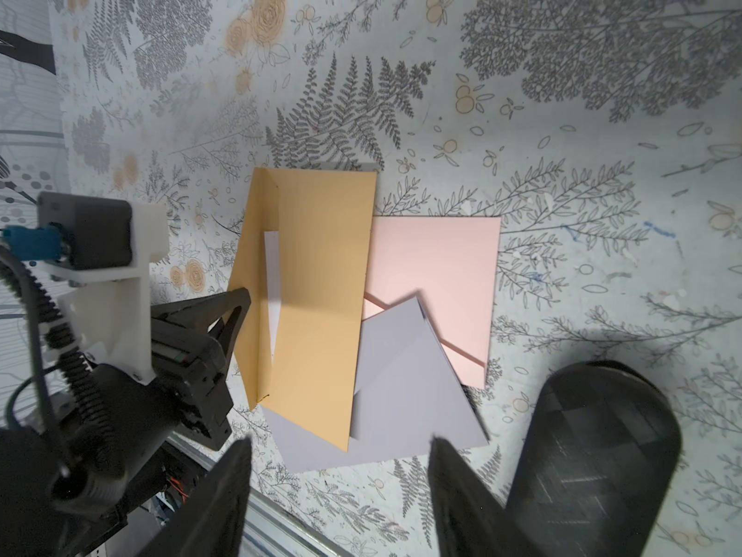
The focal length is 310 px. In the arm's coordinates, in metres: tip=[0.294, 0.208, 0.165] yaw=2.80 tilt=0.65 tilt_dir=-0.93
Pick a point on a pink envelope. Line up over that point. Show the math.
Pink envelope: pixel (432, 256)
Spot straight below the gripper: (454, 332)
Offset right in the picture ≈ -0.018 m
Offset up in the picture ≈ 0.050 m
Picture right, in the arm's axes = (cos(yaw), sin(yaw)) = (cos(2.80), sin(2.80)) = (-0.942, 0.335)
Picture up, in the arm's axes = (-sin(yaw), cos(yaw)) = (-0.335, -0.942)
Move = offset right × picture right + offset up × picture up = -0.018 × (-0.942, 0.335) + 0.050 × (-0.335, -0.942) = (0.000, -0.053) m
New position = tip + move = (0.294, 0.208) + (0.000, -0.053) = (0.294, 0.155) m
Length of the move = √(0.000² + (-0.053)²) = 0.053 m
Lined up to begin with (within 0.02 m)? 0.053 ≥ 0.02, so no
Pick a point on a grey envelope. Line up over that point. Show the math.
Grey envelope: pixel (410, 403)
Spot straight below the gripper: (454, 332)
Offset right in the picture ≈ -0.031 m
Offset up in the picture ≈ -0.059 m
Picture right, in the arm's axes = (cos(yaw), sin(yaw)) = (cos(2.80), sin(2.80)) = (-0.942, 0.335)
Picture up, in the arm's axes = (-sin(yaw), cos(yaw)) = (-0.335, -0.942)
Move = offset right × picture right + offset up × picture up = -0.031 × (-0.942, 0.335) + (-0.059) × (-0.335, -0.942) = (0.049, 0.045) m
New position = tip + move = (0.294, 0.208) + (0.049, 0.045) = (0.343, 0.253) m
Length of the move = √(0.049² + 0.045²) = 0.067 m
Lined up to begin with (within 0.02 m)? 0.067 ≥ 0.02, so no
